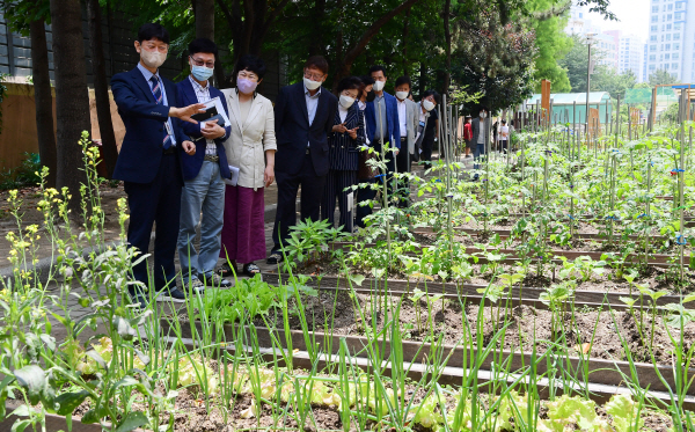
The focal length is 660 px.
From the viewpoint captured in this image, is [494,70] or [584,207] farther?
[494,70]

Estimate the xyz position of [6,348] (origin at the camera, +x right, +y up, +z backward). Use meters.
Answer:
(-0.95, -0.37, -1.86)

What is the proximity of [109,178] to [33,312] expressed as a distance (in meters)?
12.8

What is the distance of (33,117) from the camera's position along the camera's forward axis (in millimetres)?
15328

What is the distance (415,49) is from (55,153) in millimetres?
11121

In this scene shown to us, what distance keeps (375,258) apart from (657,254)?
2121mm

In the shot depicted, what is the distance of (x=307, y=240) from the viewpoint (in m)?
4.54

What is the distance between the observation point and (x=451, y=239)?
178 inches

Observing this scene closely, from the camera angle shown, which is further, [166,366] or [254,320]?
[254,320]

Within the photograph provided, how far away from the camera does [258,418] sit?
2309 millimetres

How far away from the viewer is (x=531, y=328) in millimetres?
3422

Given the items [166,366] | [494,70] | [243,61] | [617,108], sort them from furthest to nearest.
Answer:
[494,70], [617,108], [243,61], [166,366]

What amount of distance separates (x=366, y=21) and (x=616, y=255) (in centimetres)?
1244

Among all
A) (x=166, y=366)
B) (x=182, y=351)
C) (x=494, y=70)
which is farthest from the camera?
(x=494, y=70)

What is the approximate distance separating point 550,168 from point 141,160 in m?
3.62

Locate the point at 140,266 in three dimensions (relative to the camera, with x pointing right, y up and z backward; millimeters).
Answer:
(-1405, -346, -4516)

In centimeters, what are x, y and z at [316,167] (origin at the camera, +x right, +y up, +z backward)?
(-29, 45, -620)

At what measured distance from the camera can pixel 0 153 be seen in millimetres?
14531

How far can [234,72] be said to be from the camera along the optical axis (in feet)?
31.3

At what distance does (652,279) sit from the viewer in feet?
14.3

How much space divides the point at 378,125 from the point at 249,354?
4975 millimetres

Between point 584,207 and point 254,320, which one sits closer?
point 254,320

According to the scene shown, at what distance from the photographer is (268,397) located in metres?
2.59
